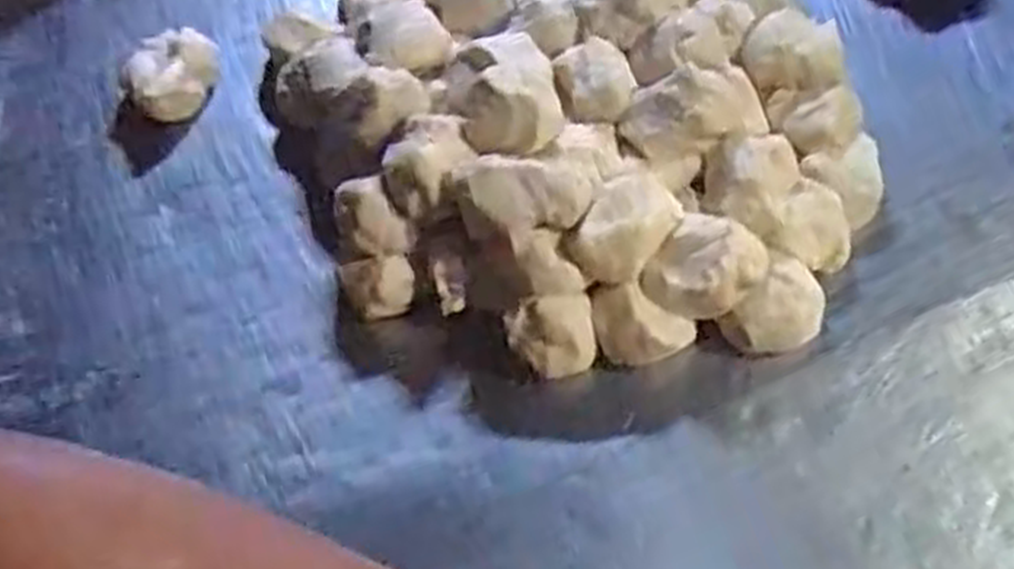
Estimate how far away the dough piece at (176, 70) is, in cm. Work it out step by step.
Opposite edges: (120, 76), (219, 76)
True span ≈ 6.4 cm
Span in the image = 219 − 120 = 99 px
Focal length ≈ 1050 px
Distance = focal length × true span ÷ span in the image = 1050 × 6.4 ÷ 99 = 67.9 cm
